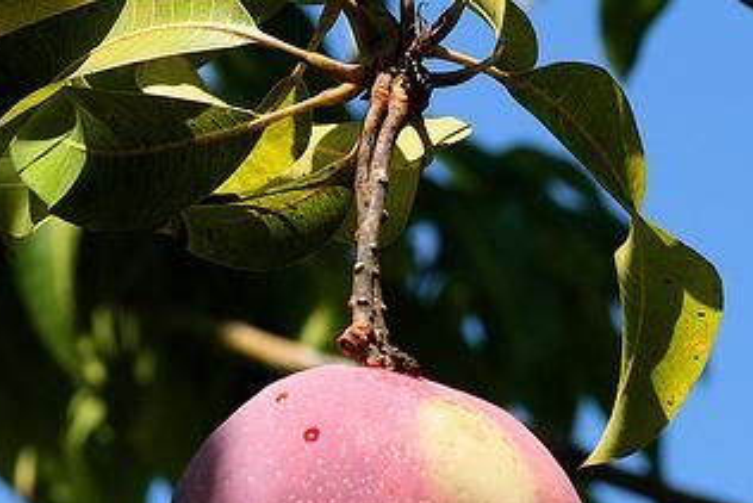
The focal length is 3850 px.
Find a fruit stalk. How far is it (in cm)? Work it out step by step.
Location: (370, 227)
Endpoints: (368, 365), (382, 72)
Size in the image = √((382 - 368)² + (365 - 72)²) = 293 px
True size ≈ 6.4 cm
Distance from the camera = focal length · true size / size in the image = 3850 · 6.4 / 293 = 84.1 cm
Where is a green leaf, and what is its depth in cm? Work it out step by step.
Location: (658, 334)
Endpoints: (632, 451), (675, 239)
Size in the image = √((675 - 632)² + (451 - 239)²) = 216 px
True size ≈ 4.8 cm
Distance from the camera = focal length · true size / size in the image = 3850 · 4.8 / 216 = 85.6 cm
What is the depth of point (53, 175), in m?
0.87
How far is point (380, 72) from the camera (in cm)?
86.0
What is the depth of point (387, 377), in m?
0.81
